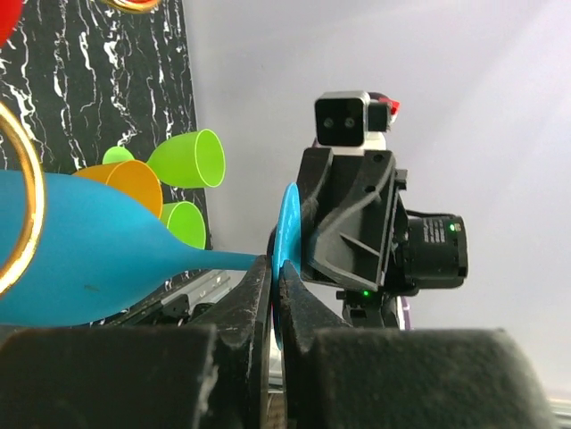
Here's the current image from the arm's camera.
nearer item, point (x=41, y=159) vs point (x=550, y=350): Point (x=41, y=159).
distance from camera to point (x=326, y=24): 0.70 m.
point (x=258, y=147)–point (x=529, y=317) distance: 0.65 m.
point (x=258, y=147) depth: 0.79 m.
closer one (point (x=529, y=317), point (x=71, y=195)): Point (x=71, y=195).
